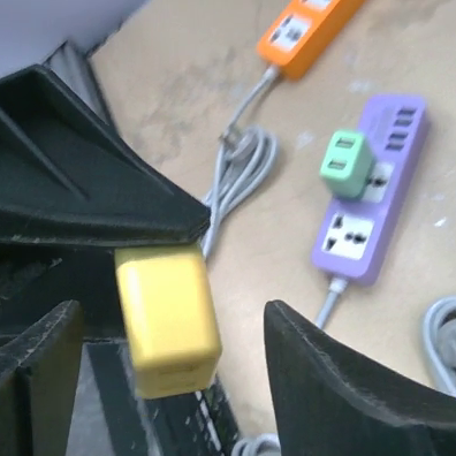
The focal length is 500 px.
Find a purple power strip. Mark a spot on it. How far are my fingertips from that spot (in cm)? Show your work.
Where the fingertips would meet: pixel (173, 308), depth: about 15.0 cm
Purple power strip: pixel (357, 228), depth: about 40.1 cm
Forward = object depth - fingertip depth = 40.1 - 15.0 = 25.1 cm
Right of the fingertips: about 14.5 cm
Down from the fingertips: about -3.8 cm
Straight-line distance = sqrt(forward^2 + right^2 + down^2) = sqrt(25.1^2 + 14.5^2 + (-3.8)^2) = 29.2 cm
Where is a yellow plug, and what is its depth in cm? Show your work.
Position in the image: (160, 272)
Edge pixels: (157, 246), (183, 393)
Size in the image = sqrt((183 - 157)^2 + (393 - 246)^2) = 149 px
Real size: about 4.5 cm
Depth = focal length * real size / size in the image = 500 * 4.5 / 149 = 15.1 cm
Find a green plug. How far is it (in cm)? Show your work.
Position in the image: (347, 165)
Edge pixels: (337, 196), (358, 132)
Size in the image = sqrt((358 - 337)^2 + (196 - 132)^2) = 67 px
Real size: about 5.0 cm
Depth = focal length * real size / size in the image = 500 * 5.0 / 67 = 37.3 cm
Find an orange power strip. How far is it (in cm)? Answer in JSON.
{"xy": [306, 27], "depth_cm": 48.5}
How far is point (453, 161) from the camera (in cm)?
40.5
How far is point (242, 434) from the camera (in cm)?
43.6
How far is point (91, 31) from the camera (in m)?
0.745
